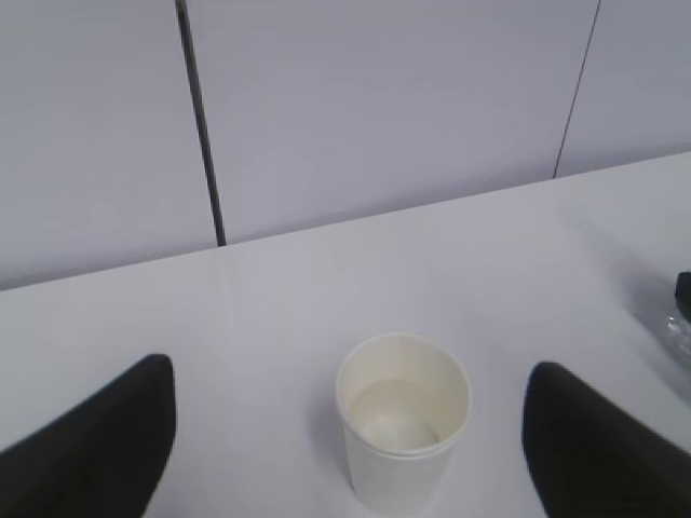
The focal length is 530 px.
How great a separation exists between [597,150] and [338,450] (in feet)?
1.496

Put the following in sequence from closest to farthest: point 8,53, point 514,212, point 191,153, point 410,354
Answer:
1. point 410,354
2. point 8,53
3. point 191,153
4. point 514,212

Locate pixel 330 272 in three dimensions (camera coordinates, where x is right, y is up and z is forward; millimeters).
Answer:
(-13, -27, 461)

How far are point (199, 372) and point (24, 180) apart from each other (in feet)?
0.664

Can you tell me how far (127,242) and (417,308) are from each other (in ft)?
0.846

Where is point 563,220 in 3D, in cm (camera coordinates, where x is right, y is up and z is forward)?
(21.2, 2.0, 52.1)

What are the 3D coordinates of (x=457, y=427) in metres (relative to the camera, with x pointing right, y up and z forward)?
(0.058, -0.097, 0.277)

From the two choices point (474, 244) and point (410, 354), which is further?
point (474, 244)

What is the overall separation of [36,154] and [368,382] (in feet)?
0.990

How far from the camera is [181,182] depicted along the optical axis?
453 mm

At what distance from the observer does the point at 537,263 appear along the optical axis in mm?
470

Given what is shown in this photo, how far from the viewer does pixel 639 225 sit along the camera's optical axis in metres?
0.517

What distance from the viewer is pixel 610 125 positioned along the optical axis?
0.583 meters

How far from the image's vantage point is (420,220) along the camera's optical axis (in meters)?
0.522

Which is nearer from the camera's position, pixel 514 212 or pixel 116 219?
pixel 116 219

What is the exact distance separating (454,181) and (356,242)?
13.6cm

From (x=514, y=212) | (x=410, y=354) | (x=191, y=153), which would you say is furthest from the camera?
(x=514, y=212)

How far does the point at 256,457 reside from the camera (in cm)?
32.5

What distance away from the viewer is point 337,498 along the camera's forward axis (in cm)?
30.5

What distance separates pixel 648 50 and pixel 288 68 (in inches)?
14.62

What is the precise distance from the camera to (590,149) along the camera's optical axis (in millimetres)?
594

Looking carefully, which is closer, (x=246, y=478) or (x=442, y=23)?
(x=246, y=478)

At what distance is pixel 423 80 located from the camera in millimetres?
473
